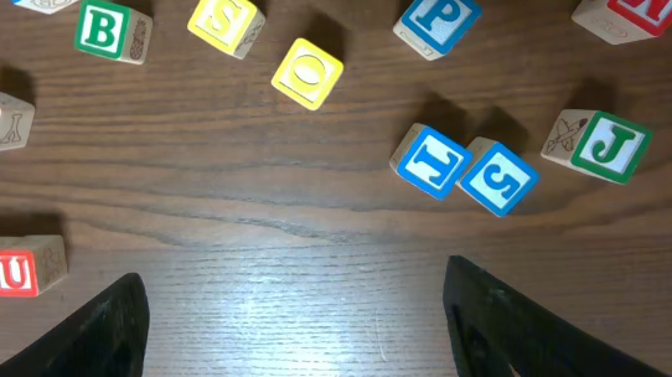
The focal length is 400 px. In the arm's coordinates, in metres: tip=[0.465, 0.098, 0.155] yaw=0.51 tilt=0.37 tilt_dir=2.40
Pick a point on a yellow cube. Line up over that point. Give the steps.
Yellow cube: pixel (310, 71)
Spot straight below the gripper: (316, 188)
Gap right in the image ≈ -0.003 m
Gap up in the image ≈ 0.069 m
Image right, in the arm's axes = (cos(yaw), sin(yaw)) = (cos(0.51), sin(0.51)) = (0.873, 0.488)
Image up, in the arm's axes = (-sin(yaw), cos(yaw)) = (-0.488, 0.873)
Move = gap right × image right + gap up × image up = -0.003 × (0.873, 0.488) + 0.069 × (-0.488, 0.873) = (-0.036, 0.059) m
New position = tip + move = (0.465, 0.098) + (-0.036, 0.059) = (0.429, 0.157) m
Distance to move = √((-0.036)² + 0.059²) = 0.069 m
Lined up to begin with (within 0.02 m)? 0.069 ≥ 0.02, so no
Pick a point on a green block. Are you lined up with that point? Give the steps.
Green block: pixel (614, 143)
Spot straight below the gripper: (316, 188)
Gap right in the image ≈ 0.150 m
Gap up in the image ≈ 0.032 m
Image right, in the arm's axes = (cos(yaw), sin(yaw)) = (cos(0.51), sin(0.51)) = (0.873, 0.488)
Image up, in the arm's axes = (-sin(yaw), cos(yaw)) = (-0.488, 0.873)
Move = gap right × image right + gap up × image up = 0.150 × (0.873, 0.488) + 0.032 × (-0.488, 0.873) = (0.115, 0.101) m
New position = tip + move = (0.465, 0.098) + (0.115, 0.101) = (0.580, 0.199) m
Distance to move = √(0.115² + 0.101²) = 0.153 m
Lined up (within 0.02 m)? 0.153 ≥ 0.02, so no
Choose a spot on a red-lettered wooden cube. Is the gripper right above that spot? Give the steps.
Red-lettered wooden cube: pixel (30, 264)
Spot straight below the gripper: (316, 188)
Gap right in the image ≈ -0.178 m
Gap up in the image ≈ -0.048 m
Image right, in the arm's axes = (cos(yaw), sin(yaw)) = (cos(0.51), sin(0.51)) = (0.873, 0.488)
Image up, in the arm's axes = (-sin(yaw), cos(yaw)) = (-0.488, 0.873)
Move = gap right × image right + gap up × image up = -0.178 × (0.873, 0.488) + (-0.048) × (-0.488, 0.873) = (-0.132, -0.129) m
New position = tip + move = (0.465, 0.098) + (-0.132, -0.129) = (0.333, -0.031) m
Distance to move = √((-0.132)² + (-0.129)²) = 0.185 m
Lined up (within 0.02 m)? 0.185 ≥ 0.02, so no
